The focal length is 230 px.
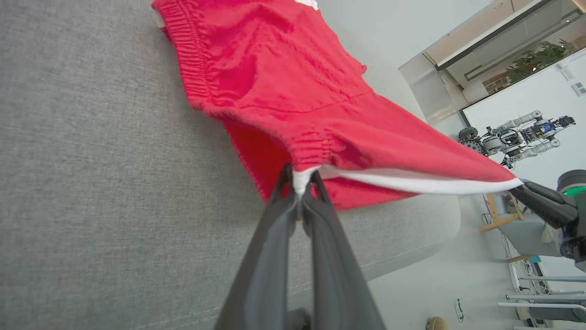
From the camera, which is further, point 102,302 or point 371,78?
point 371,78

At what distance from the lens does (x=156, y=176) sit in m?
0.142

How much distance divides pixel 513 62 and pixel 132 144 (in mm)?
5165

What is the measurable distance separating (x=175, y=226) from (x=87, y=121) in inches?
3.16

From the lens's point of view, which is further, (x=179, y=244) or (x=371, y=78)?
(x=371, y=78)

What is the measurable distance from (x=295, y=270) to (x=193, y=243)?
8.6cm

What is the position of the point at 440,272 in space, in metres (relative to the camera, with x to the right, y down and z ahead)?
(0.733, 0.572, 1.083)

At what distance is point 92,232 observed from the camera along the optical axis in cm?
11.6

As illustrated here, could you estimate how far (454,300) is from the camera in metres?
1.070

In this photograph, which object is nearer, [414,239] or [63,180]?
[63,180]

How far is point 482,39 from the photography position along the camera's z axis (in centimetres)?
322.3

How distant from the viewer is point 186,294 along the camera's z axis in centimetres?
13.9

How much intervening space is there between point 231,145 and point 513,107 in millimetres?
4178

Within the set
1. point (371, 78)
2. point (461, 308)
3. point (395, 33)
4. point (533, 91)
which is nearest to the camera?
point (371, 78)

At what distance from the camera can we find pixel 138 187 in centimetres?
13.4

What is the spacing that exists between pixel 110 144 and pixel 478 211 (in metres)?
2.637

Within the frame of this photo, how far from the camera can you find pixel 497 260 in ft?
5.939

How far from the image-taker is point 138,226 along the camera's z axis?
130 millimetres

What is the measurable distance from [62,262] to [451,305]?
1.436 meters

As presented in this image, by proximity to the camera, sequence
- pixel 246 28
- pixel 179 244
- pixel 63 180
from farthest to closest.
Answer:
1. pixel 246 28
2. pixel 179 244
3. pixel 63 180

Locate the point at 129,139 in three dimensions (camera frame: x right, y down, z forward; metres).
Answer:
(-0.101, -0.011, 0.137)

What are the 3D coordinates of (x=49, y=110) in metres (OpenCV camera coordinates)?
(-0.133, -0.026, 0.116)

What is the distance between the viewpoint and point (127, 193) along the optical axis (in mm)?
130
